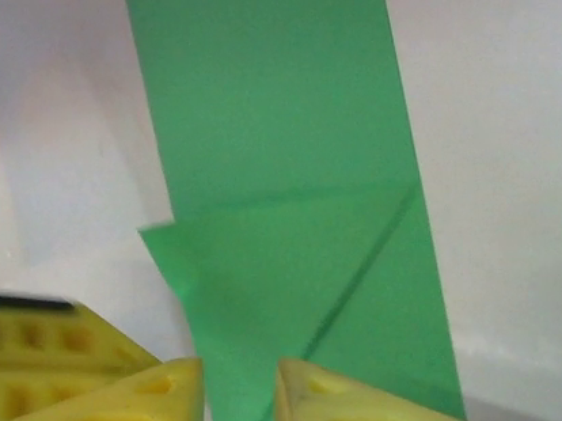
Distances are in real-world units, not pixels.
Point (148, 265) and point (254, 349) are 2.6 inches apart.
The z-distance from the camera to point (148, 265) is 8.6 inches.
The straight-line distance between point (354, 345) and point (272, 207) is 1.7 inches.
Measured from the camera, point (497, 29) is 4.0 inches away.
